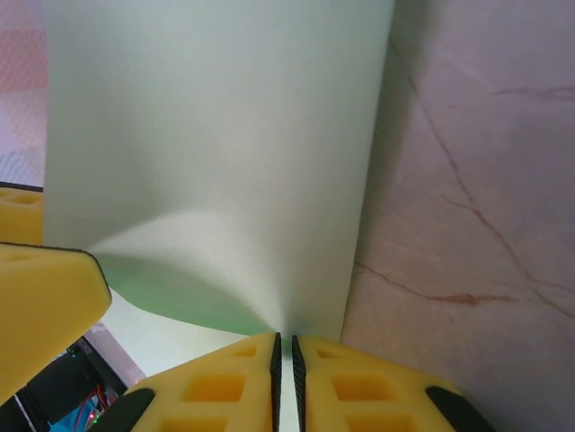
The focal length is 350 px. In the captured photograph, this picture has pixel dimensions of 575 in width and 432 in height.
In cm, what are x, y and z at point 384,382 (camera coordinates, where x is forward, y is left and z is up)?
(6.7, -1.9, -3.1)

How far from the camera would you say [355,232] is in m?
0.06

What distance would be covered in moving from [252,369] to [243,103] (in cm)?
5.1

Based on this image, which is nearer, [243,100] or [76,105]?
[243,100]

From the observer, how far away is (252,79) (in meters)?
0.06

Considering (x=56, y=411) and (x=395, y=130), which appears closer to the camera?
(x=395, y=130)

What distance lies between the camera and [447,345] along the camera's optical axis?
61 millimetres

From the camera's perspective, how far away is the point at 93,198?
0.331ft

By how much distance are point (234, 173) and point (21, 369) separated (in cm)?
5.8

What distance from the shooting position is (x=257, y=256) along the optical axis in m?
0.08

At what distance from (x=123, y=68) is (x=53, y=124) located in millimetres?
30

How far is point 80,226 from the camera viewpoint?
0.10 m

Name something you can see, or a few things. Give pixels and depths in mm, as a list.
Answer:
- table (466, 180): 48 mm
- paper (216, 135): 73 mm

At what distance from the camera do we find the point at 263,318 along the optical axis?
9.0cm

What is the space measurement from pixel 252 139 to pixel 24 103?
0.18 meters

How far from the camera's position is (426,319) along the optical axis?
6.2 cm

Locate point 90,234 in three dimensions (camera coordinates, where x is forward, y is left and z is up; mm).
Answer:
(104, 57, -5)

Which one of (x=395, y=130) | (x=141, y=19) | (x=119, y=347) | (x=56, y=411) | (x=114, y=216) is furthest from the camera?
(x=56, y=411)
